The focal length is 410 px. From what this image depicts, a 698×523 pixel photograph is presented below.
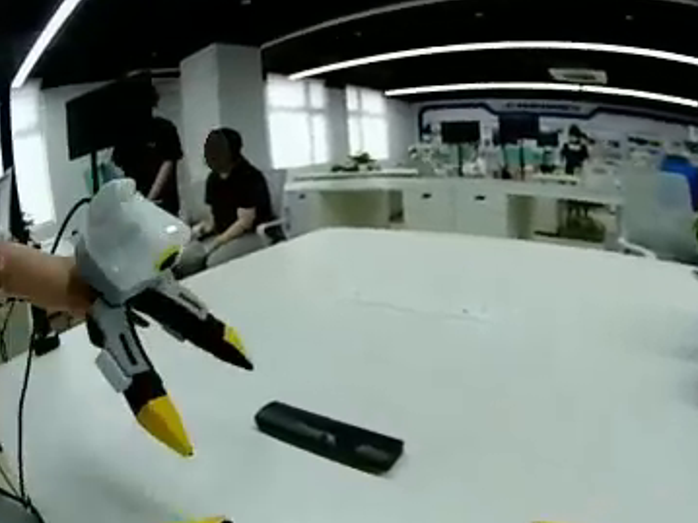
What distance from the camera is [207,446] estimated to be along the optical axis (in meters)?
0.353

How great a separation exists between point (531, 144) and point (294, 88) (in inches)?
107.75

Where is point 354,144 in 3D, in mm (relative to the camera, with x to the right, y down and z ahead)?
(59, -1444, 4924)

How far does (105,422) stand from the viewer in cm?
39.1

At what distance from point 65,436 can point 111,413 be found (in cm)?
6.9

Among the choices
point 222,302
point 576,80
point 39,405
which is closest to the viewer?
point 39,405

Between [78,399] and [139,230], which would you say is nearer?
[139,230]

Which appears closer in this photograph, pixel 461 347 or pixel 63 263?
pixel 63 263

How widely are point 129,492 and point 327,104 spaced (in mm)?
4938

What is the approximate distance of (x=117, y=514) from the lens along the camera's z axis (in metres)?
0.261

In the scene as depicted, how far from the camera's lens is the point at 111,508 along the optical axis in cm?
26.7

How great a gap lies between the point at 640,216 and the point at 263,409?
1.681 metres

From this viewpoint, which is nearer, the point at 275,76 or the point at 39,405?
the point at 39,405

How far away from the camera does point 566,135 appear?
4115mm

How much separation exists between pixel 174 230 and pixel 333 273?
602 mm

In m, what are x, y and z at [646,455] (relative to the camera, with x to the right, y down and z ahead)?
(0.270, 0.166, 0.268)

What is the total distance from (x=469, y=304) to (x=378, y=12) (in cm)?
325.4

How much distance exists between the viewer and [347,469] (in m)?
0.315

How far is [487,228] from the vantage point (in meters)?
2.449

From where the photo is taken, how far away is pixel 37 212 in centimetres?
286.6

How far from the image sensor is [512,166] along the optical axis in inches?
166.57

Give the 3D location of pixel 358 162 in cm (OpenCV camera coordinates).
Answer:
(10.1, -113.6, 459.7)

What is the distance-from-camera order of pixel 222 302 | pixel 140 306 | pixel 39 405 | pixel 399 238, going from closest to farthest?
pixel 140 306
pixel 39 405
pixel 222 302
pixel 399 238
